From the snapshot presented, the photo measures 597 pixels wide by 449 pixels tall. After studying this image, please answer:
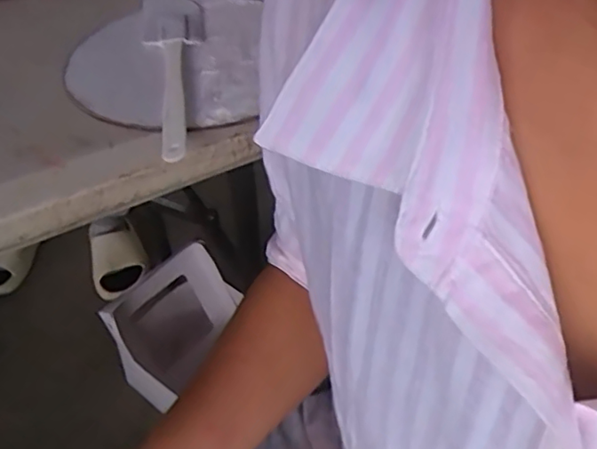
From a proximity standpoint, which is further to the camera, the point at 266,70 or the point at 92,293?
the point at 92,293

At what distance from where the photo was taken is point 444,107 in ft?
0.57

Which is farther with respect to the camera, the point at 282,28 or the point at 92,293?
the point at 92,293

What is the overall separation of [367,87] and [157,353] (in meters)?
0.94

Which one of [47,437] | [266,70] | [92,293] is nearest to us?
[266,70]

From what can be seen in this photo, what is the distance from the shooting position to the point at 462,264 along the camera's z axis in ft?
0.59

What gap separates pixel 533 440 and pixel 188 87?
300 millimetres

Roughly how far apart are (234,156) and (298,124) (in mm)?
195

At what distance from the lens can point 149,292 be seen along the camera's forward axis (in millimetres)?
1039

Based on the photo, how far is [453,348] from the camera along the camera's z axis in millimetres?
203

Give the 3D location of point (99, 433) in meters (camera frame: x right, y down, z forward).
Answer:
(-0.359, 0.375, 1.081)

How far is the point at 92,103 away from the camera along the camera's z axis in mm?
405

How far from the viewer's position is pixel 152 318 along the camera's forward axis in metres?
1.04

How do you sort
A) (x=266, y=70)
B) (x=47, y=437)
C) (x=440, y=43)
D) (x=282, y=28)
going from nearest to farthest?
(x=440, y=43) < (x=282, y=28) < (x=266, y=70) < (x=47, y=437)

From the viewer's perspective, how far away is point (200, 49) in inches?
17.69

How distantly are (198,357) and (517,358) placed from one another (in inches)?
39.28

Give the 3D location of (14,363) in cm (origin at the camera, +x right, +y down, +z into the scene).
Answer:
(-55.8, 27.2, 117.3)

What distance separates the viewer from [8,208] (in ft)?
1.08

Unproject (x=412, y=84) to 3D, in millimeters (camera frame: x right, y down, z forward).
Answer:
(36, -44, 185)

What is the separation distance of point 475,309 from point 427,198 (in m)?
0.04

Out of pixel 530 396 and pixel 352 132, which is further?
pixel 352 132

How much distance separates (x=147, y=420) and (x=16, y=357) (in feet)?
0.96

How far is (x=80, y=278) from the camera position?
1222mm
